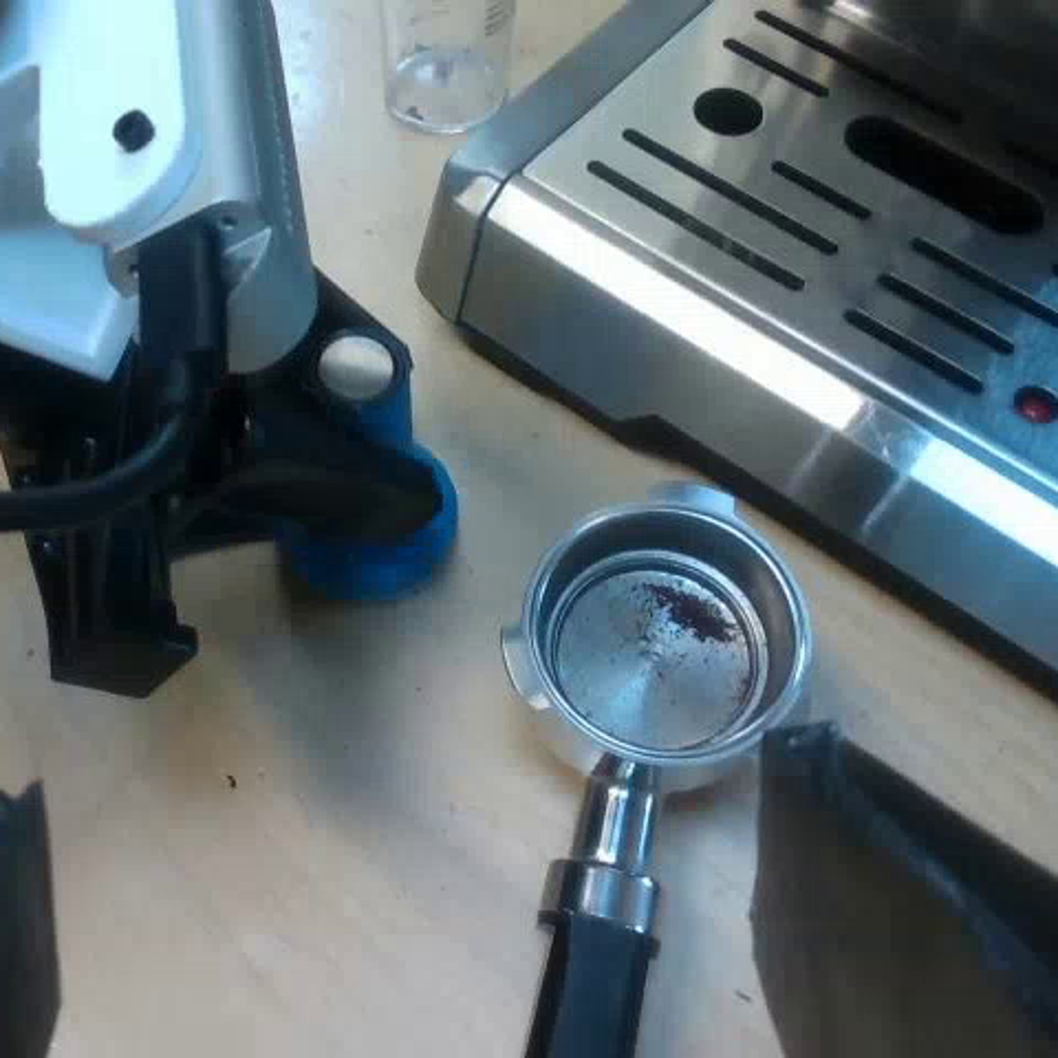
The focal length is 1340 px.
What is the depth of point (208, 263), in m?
0.200
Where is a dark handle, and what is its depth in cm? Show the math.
Position in the image: (598, 959)
Edge pixels: (542, 983), (642, 999)
Apparent size = √((642 - 542)² + (999 - 983)²) = 101 px
True size ≈ 2.1 cm
Distance from the camera = focal length · true size / apparent size = 1340 · 2.1 / 101 = 27.9 cm
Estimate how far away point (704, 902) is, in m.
0.320
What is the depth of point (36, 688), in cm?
35.2
